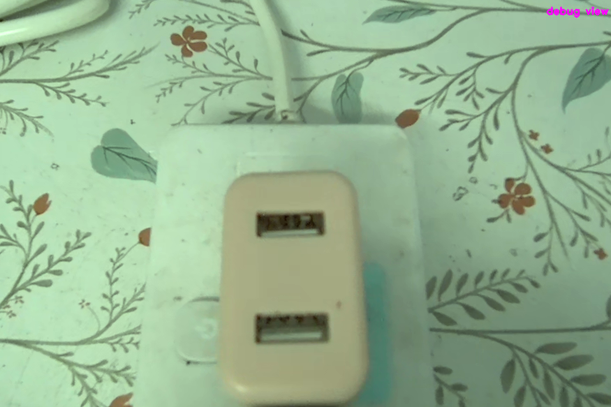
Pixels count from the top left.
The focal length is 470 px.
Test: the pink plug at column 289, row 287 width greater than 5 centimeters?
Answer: No
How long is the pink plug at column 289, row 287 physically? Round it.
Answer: Lengthwise, the pink plug at column 289, row 287 comes in at around 4 centimeters.
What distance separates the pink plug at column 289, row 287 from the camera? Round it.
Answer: The range from the camera to the pink plug at column 289, row 287 is 8 centimeters.
